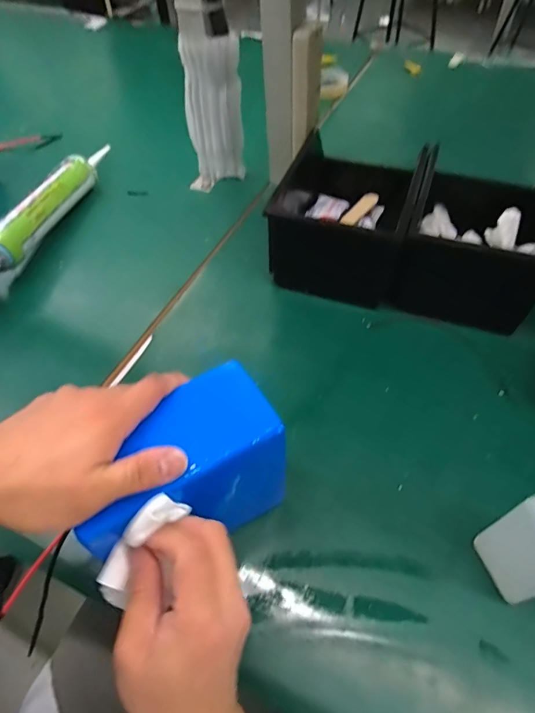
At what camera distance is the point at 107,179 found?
0.73 meters

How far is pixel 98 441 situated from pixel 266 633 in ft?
0.68

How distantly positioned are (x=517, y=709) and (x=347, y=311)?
389mm

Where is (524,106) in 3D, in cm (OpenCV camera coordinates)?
(50.8, -49.5, 87.8)

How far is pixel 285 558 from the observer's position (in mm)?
376

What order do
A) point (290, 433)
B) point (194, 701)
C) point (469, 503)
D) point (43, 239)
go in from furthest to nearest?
1. point (43, 239)
2. point (290, 433)
3. point (469, 503)
4. point (194, 701)

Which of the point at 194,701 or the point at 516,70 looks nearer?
the point at 194,701

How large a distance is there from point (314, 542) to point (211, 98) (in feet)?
1.90

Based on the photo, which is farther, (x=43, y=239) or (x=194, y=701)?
(x=43, y=239)

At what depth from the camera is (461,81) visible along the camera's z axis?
0.91 metres

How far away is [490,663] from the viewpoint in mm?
330

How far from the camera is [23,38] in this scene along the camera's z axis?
127.0cm

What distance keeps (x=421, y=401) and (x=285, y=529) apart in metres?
0.19

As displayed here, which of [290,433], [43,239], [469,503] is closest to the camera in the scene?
[469,503]

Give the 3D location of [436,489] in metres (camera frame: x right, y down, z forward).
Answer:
(0.156, 0.123, 0.409)

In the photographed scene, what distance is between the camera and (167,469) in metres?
0.27

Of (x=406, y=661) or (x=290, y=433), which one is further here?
(x=290, y=433)

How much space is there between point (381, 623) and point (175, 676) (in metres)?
0.18

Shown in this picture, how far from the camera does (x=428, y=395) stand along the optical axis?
468 mm

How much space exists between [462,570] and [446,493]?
2.57 inches

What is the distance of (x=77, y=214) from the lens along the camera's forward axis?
68.7 centimetres

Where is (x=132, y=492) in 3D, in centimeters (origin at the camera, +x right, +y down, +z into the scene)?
(-8.0, 8.1, 26.3)

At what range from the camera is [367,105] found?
96.8 cm
